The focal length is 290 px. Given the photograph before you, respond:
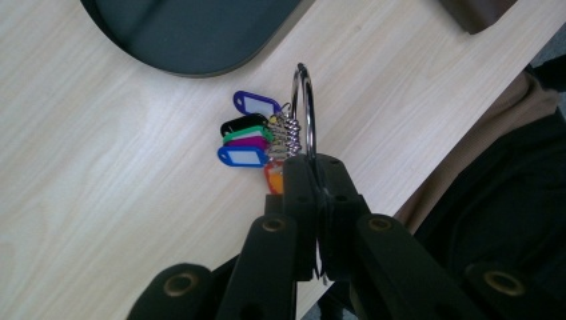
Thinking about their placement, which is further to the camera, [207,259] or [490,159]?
[490,159]

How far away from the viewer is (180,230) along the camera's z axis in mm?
260

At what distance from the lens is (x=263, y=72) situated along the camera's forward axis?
0.249 meters

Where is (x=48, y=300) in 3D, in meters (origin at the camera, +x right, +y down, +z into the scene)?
(-0.205, 0.123, 0.251)

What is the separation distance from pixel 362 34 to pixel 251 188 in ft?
0.558

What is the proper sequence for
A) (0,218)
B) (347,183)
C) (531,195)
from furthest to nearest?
(531,195) → (0,218) → (347,183)

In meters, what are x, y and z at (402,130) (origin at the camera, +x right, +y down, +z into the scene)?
(0.114, -0.029, 0.277)

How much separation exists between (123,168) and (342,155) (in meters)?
0.193

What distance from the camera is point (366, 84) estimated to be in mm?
265

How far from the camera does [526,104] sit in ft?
1.143

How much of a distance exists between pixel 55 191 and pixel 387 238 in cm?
27.4

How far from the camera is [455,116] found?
0.929 feet

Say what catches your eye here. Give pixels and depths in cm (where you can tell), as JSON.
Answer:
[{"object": "orange tag", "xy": [272, 180]}, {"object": "coloured tags", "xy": [246, 134], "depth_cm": 22.1}, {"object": "big metal key ring", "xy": [303, 110]}]

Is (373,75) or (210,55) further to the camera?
(373,75)

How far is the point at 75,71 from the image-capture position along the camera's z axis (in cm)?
22.7

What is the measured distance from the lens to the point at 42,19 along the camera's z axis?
21.8cm

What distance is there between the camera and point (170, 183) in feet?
0.826

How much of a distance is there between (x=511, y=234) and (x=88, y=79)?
0.453 metres
